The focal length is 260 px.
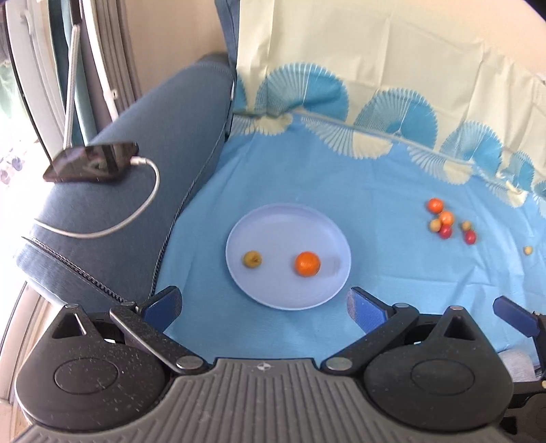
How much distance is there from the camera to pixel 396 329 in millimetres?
75

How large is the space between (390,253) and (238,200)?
29.2 cm

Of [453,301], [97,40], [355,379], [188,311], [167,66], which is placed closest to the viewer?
[355,379]

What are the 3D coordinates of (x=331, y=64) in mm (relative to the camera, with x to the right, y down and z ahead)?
(150, -396, 545)

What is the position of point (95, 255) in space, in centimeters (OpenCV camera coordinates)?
(-19.3, 3.6, 22.7)

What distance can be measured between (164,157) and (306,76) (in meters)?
0.43

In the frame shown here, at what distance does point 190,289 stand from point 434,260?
0.43m

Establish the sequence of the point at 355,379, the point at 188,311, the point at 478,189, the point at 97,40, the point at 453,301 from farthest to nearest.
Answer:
1. the point at 478,189
2. the point at 97,40
3. the point at 453,301
4. the point at 188,311
5. the point at 355,379

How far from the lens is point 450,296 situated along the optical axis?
358 millimetres

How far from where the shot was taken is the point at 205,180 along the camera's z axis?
0.48 m

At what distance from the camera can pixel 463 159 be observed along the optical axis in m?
0.62

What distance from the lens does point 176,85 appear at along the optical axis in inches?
18.67

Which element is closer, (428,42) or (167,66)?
(428,42)

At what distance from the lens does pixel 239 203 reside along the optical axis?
460 mm

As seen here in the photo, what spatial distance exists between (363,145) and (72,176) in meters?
0.63

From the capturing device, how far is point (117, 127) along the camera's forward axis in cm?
34.7

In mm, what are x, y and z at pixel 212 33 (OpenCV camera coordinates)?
(-195, -626, 660)

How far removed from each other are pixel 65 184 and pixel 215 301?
0.27 meters

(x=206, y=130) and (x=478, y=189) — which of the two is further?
(x=478, y=189)

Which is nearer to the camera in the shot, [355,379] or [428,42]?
[355,379]

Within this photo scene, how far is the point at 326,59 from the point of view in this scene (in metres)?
0.54

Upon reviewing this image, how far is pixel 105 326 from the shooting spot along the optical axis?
0.08 meters

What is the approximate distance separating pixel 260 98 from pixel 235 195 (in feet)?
1.01
